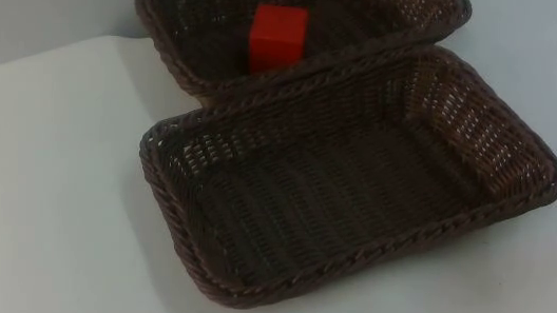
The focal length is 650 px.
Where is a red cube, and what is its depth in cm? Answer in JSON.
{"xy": [280, 27], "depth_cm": 60.3}
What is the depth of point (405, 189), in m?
0.547
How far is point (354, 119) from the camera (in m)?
0.589
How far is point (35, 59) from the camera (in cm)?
69.7
